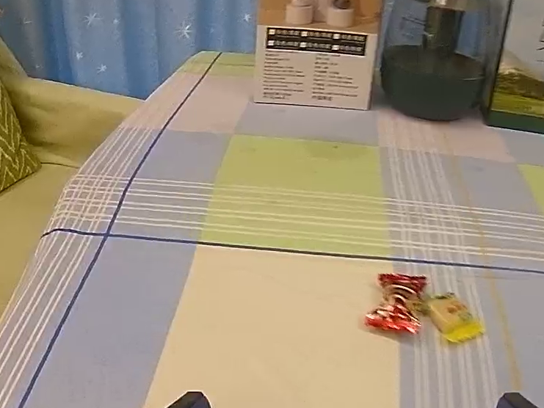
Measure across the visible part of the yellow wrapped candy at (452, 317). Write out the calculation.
Actual size ≈ 3.9 cm
Edges: (436, 293), (468, 340)
Size in pixels = √((468 − 436)² + (340 − 293)²) = 57 px
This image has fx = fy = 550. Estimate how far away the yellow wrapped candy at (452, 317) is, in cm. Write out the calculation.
Distance from the camera = focal length × actual size / size in pixels = 550 × 3.9 / 57 = 37.6 cm
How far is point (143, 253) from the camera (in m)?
0.39
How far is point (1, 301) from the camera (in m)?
0.77
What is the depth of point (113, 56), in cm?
107.2
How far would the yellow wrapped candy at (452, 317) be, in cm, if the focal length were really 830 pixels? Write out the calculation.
Distance from the camera = focal length × actual size / size in pixels = 830 × 3.9 / 57 = 56.8 cm
